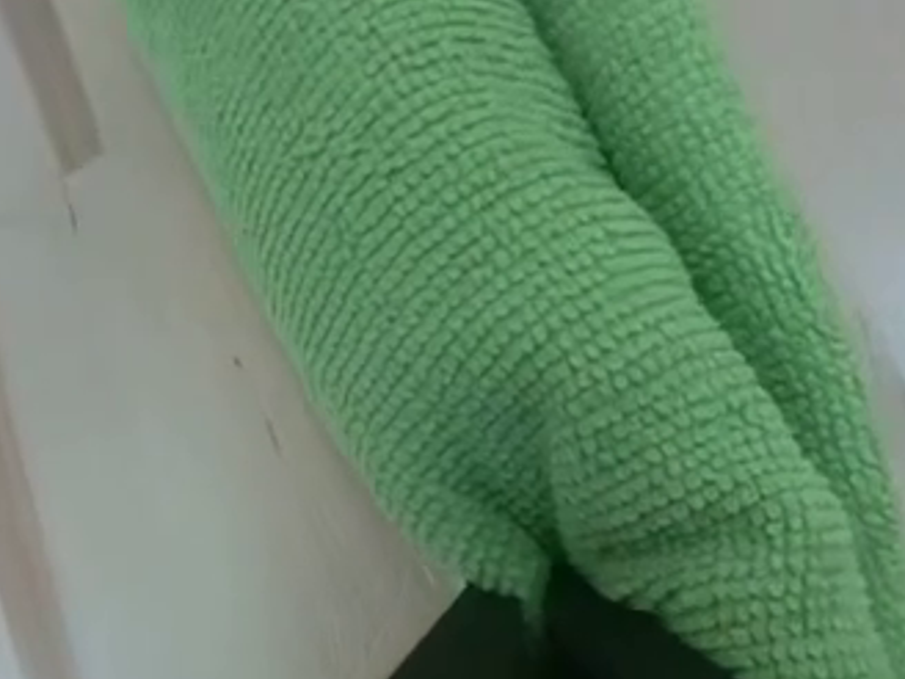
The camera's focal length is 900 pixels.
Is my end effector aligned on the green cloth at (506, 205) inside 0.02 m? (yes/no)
No.
